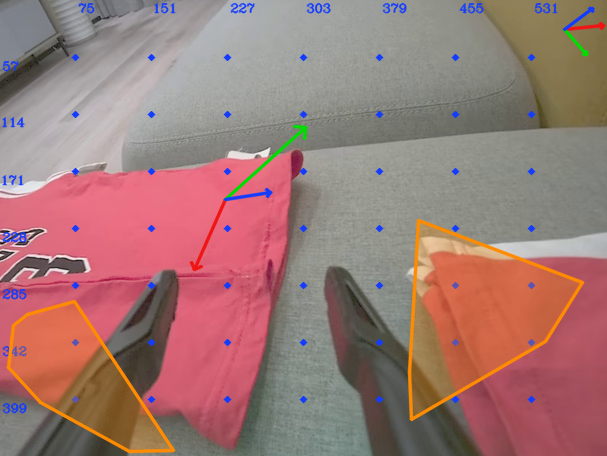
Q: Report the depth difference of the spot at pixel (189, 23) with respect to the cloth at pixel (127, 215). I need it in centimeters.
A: Approximately 206.9 cm.
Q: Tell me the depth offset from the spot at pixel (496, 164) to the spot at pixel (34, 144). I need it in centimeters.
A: My estimate is 115.6 cm.
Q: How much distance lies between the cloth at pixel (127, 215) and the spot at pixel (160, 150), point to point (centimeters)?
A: I get 23.0 cm.
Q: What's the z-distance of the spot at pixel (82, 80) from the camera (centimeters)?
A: Looks like 196.3 cm.
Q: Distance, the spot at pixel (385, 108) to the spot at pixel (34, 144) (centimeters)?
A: I get 161.8 cm.
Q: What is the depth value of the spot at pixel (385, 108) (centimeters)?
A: Depth: 43.5 cm.
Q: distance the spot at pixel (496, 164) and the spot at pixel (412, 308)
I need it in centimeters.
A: The distance is about 14.8 cm.
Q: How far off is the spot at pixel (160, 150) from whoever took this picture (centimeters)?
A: The spot at pixel (160, 150) sits about 48.4 cm away.
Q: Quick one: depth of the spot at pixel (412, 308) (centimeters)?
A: About 18.8 cm from the camera.
